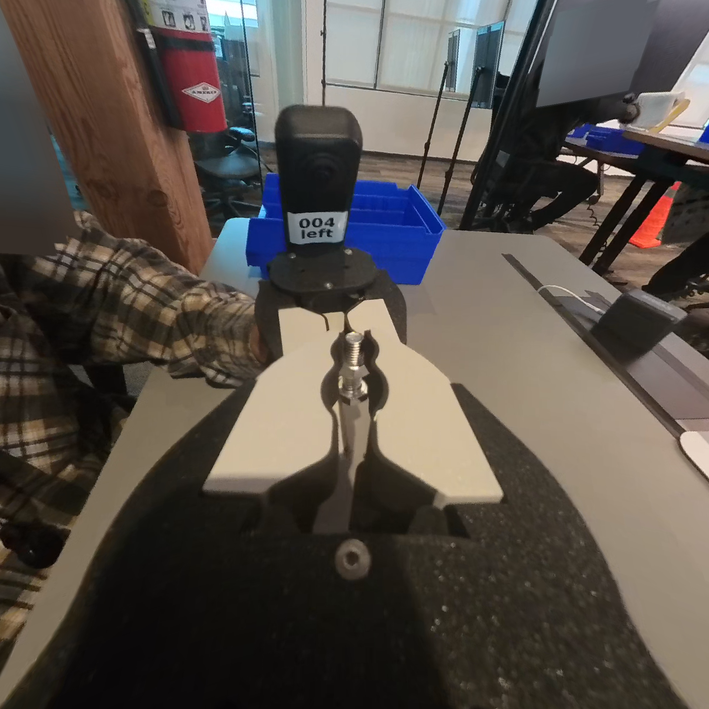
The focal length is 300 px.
* **point column 670, row 228 distance to camera (m):** 2.1
* **point column 493, row 300 distance to camera (m):** 0.5
* **point column 666, row 225 distance to camera (m):** 2.1
* **point column 603, row 247 distance to camera (m):** 2.2
